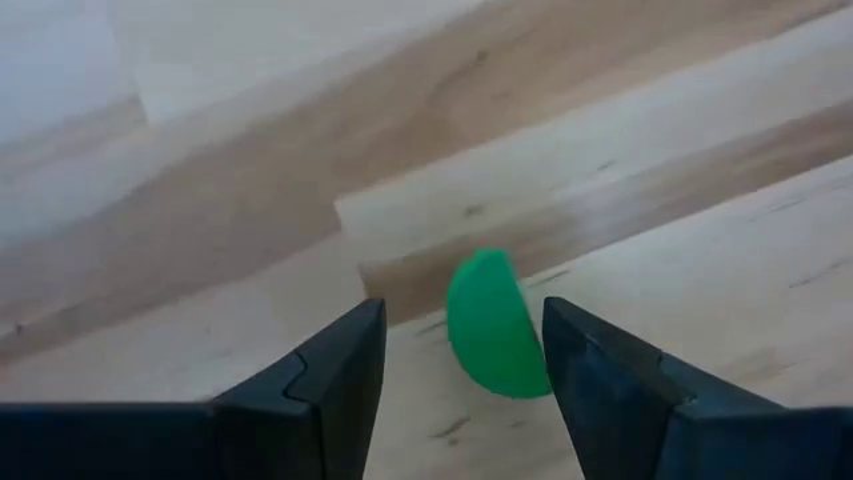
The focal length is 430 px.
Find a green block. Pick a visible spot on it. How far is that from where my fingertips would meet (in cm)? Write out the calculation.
Where the fingertips would meet: pixel (469, 319), depth ≈ 11.0 cm
Green block: pixel (496, 327), depth ≈ 11.0 cm
Forward = object depth - fingertip depth = 11.0 - 11.0 = 0.0 cm
Right of the fingertips ≈ 0.7 cm
Down from the fingertips ≈ 0.2 cm
Straight-line distance = sqrt(forward^2 + right^2 + down^2) = sqrt(0.0^2 + 0.7^2 + 0.2^2) = 0.7 cm
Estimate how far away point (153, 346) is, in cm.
14.3
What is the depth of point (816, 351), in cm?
14.4
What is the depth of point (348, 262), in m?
0.143
